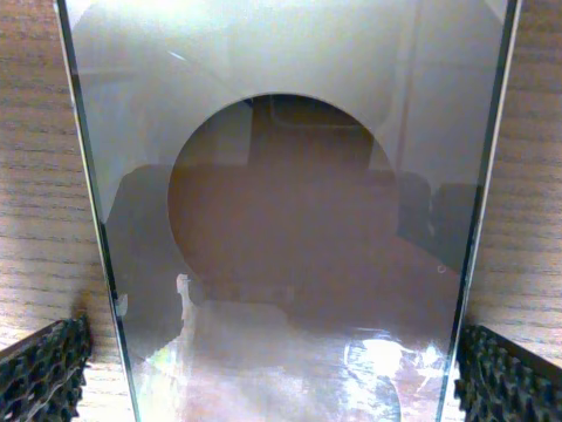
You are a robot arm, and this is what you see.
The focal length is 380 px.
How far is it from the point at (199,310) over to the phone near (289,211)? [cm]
3.3
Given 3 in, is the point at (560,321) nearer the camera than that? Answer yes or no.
no
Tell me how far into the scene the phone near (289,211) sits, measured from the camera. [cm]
8.2
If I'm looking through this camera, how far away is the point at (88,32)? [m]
0.072
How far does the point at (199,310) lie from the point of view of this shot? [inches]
3.6
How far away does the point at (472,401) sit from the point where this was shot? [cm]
8.9
